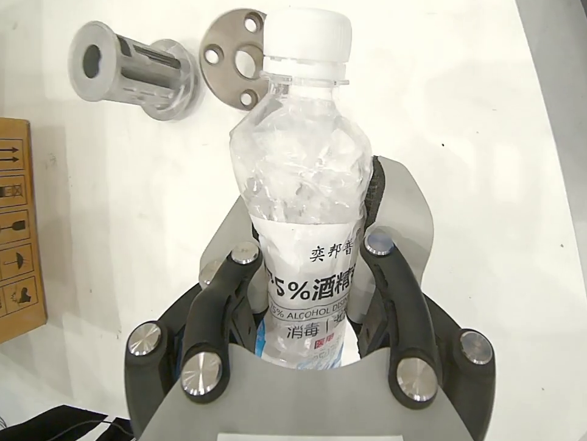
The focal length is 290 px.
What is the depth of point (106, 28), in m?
0.159
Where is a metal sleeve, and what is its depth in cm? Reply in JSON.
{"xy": [130, 71], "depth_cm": 16.9}
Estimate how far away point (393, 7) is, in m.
0.162
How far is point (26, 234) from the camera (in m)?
0.303
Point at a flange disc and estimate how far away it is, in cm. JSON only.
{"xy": [226, 59], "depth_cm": 17.2}
